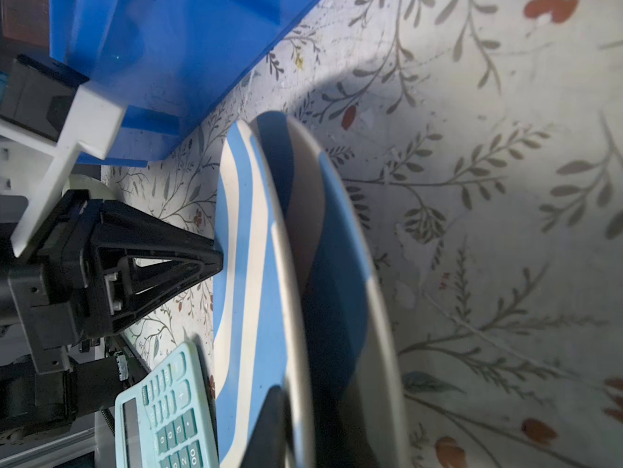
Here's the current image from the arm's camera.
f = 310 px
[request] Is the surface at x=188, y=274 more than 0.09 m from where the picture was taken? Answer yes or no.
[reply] yes
